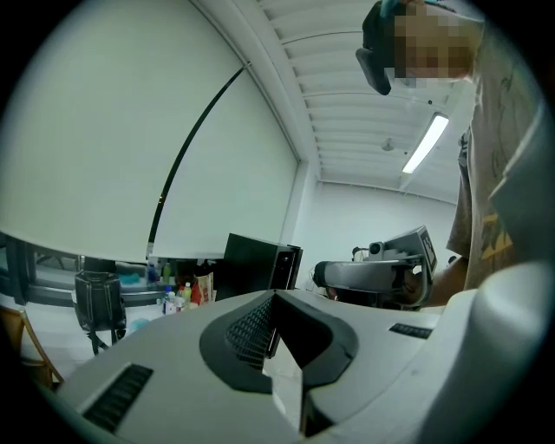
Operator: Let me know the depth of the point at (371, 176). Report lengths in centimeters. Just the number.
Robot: 250
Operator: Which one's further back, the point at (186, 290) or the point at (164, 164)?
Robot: point at (186, 290)
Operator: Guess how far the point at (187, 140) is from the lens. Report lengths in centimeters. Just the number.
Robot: 64
